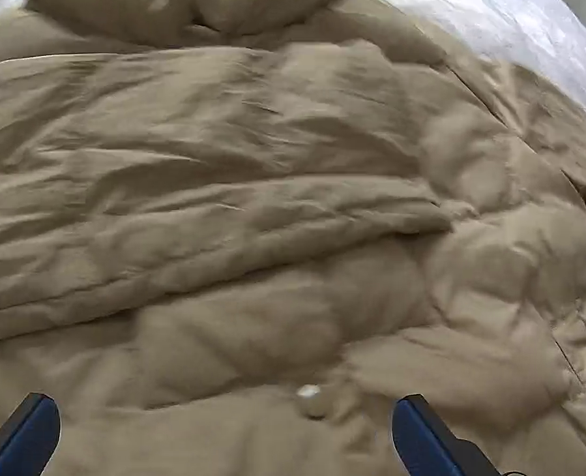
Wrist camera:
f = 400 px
How far is it from the snap button at x=311, y=403 over to the tan quilted puffer jacket at x=222, y=226 (cm)? Tell me briefly.
That's roughly 8.5cm.
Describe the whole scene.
A tan, quilted, padded garment fills almost the whole view, with one part folded over the rest and a small, shiny, round fastener near the bottom. A pale, whitish surface shows at the top corners. Two dark blue-black gripper fingertips poke in from the bottom edge, and a thin dark cable shows at the lower right.
At what distance from the camera does the snap button at x=311, y=403 appear (cm)? Tell me briefly.
Estimated at 16.1cm.
Which is nearest the camera out of the tan quilted puffer jacket at x=222, y=226 and the spot at pixel x=159, y=74? Tell me briefly.
The tan quilted puffer jacket at x=222, y=226 is nearer.
camera to the spot at pixel x=225, y=115 distance pls
Answer in cm. Tell me briefly.
About 19.9cm from the camera.
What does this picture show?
It shows a close-up of a puffy, tan quilted garment lying folded, with two dark gripper fingers at the bottom edge.
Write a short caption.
A gripper hovers over a tan quilted puffer garment.
